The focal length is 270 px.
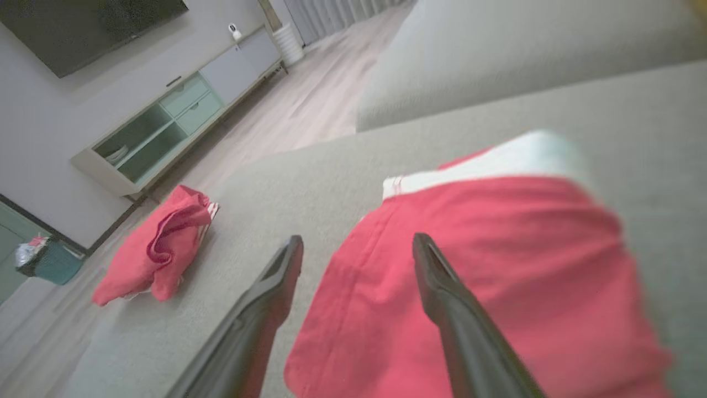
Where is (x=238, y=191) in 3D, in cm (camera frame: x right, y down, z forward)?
(-19.0, -4.8, 44.7)

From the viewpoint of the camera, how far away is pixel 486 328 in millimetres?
66

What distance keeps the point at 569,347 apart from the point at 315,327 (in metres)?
0.105

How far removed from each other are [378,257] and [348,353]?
0.052m

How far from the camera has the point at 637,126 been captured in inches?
7.49

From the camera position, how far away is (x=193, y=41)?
238.1 centimetres

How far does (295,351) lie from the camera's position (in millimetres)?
133

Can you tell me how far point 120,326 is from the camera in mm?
344

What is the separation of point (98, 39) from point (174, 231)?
7.849 ft

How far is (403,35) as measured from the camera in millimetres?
692

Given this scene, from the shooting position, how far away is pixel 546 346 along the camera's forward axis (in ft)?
0.312

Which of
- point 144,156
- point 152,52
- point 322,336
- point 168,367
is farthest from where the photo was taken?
point 152,52

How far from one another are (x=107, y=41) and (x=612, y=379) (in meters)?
2.769

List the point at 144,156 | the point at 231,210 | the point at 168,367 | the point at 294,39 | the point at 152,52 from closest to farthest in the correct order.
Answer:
the point at 168,367 → the point at 231,210 → the point at 144,156 → the point at 152,52 → the point at 294,39

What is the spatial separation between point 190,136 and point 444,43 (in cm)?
205.8

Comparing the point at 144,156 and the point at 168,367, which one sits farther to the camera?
the point at 144,156

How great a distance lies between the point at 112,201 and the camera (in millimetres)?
1876

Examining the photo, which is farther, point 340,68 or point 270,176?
point 340,68

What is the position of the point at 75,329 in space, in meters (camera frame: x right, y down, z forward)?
(-1.296, 0.504, 1.201)

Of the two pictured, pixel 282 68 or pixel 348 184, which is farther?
pixel 282 68

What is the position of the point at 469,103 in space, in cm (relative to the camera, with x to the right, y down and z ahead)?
(19.4, -19.7, 45.3)

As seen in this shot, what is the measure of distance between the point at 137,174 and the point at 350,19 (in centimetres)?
293.6

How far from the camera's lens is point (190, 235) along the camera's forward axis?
0.335 meters
